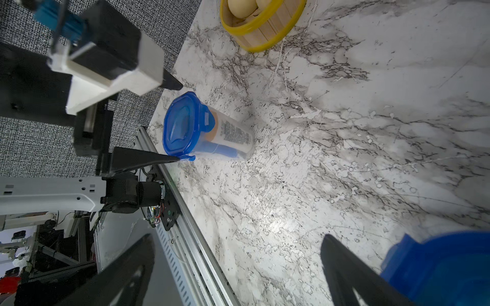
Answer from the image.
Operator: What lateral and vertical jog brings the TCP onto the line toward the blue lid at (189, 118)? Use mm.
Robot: Left 66 millimeters, up 21 millimeters.
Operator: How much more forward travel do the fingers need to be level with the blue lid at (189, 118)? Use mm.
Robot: 153 millimeters.
